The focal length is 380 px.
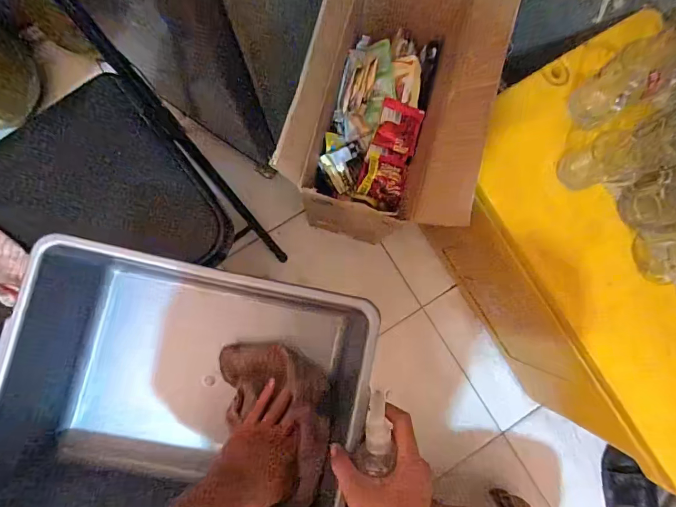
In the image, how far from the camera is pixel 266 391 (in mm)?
514

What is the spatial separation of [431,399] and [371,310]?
77.4 centimetres

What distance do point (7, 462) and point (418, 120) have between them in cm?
84.6

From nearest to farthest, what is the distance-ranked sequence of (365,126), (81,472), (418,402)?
(81,472)
(365,126)
(418,402)

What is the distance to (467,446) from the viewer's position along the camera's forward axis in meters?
1.07

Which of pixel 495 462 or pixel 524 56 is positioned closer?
pixel 524 56

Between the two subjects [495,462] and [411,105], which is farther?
[495,462]

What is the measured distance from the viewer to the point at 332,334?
549 mm

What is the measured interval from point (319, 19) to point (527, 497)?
4.007 feet

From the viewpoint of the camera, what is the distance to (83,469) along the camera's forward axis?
1.681 feet

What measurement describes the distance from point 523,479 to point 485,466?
98 mm

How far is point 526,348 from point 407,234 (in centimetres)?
43.8

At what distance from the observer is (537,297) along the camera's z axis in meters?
0.95

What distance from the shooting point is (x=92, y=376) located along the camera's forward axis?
0.52 meters

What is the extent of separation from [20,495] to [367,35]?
0.97 metres

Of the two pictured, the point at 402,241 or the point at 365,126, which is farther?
the point at 402,241

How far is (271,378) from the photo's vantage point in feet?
1.70

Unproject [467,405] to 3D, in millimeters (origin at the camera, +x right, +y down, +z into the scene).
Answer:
(364, 425, 1069)

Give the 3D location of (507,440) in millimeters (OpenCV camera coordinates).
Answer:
(462, 508, 1039)

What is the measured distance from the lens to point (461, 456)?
3.507ft

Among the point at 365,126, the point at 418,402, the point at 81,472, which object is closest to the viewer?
the point at 81,472

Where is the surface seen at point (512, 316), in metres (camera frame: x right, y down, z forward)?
(0.463, 0.167, 1.015)

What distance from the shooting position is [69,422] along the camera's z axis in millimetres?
503
